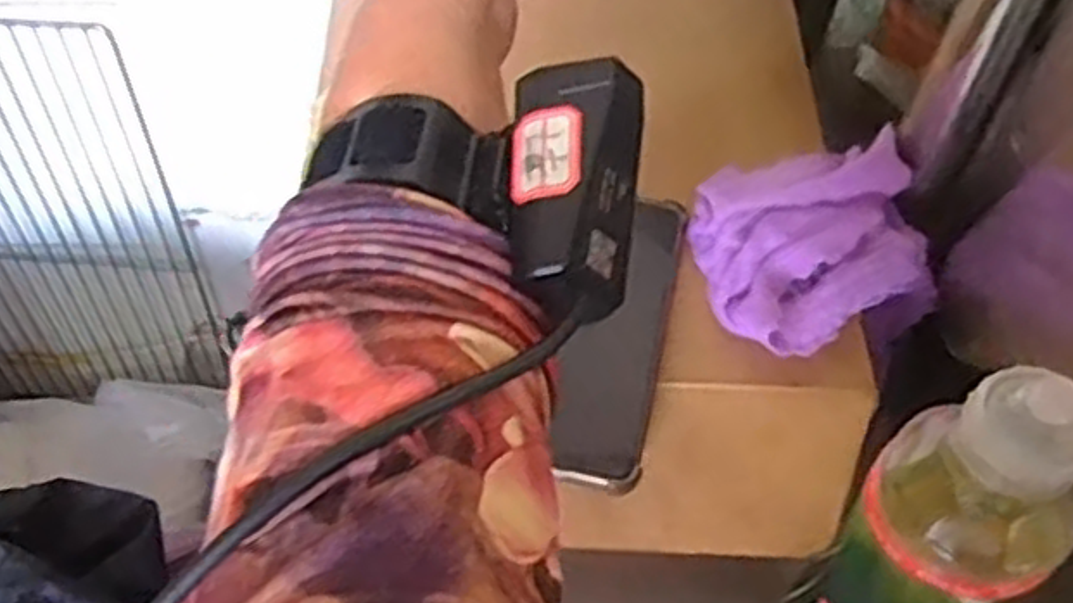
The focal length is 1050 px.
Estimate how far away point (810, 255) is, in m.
0.493
